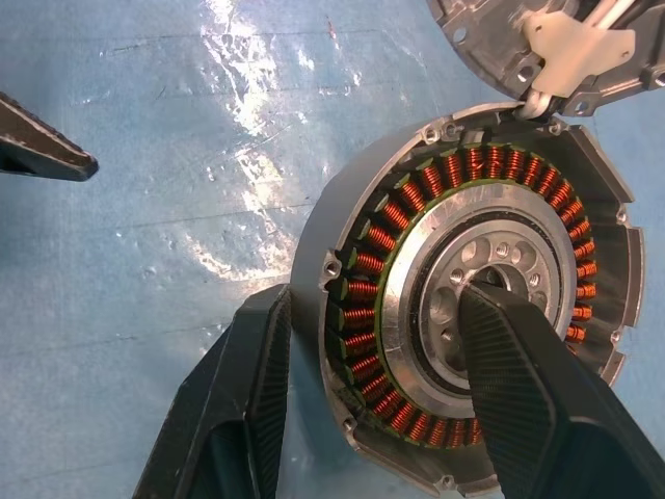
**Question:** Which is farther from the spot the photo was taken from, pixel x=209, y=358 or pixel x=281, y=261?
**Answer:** Pixel x=281, y=261

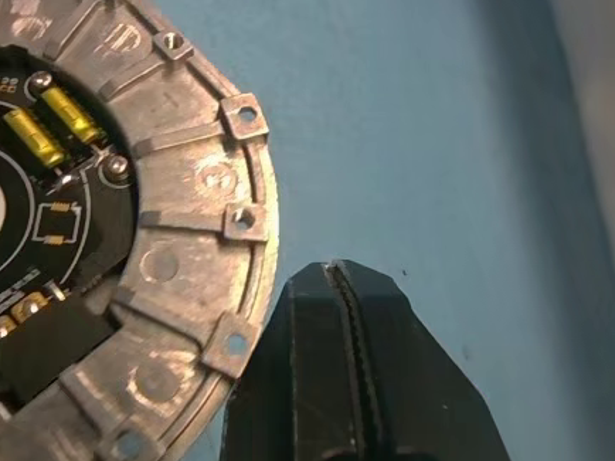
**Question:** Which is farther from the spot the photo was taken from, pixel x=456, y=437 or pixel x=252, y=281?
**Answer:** Pixel x=252, y=281

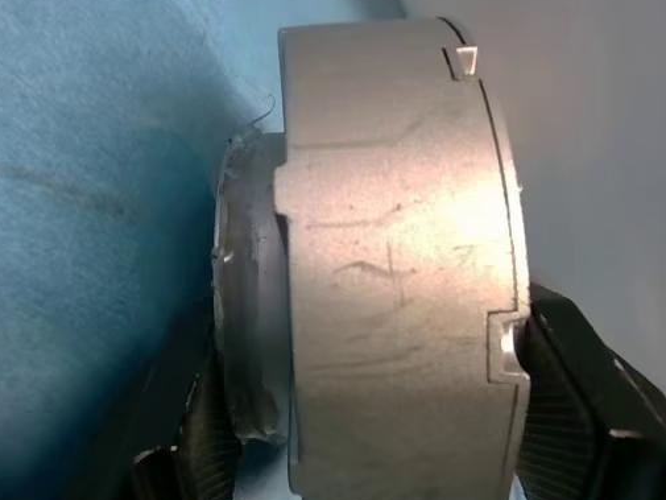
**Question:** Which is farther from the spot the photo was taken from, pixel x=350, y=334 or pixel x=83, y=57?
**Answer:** Pixel x=83, y=57

